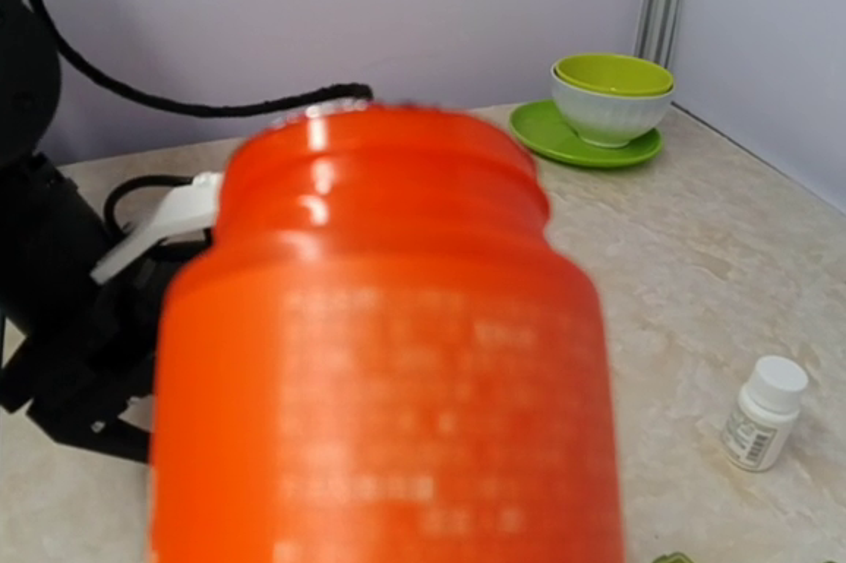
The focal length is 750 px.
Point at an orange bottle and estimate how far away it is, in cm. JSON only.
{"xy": [385, 445], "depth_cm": 5.8}
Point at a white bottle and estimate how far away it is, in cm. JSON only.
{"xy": [755, 432], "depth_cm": 36.2}
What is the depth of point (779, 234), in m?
0.586
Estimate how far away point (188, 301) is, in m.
0.072
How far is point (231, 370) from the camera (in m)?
0.064
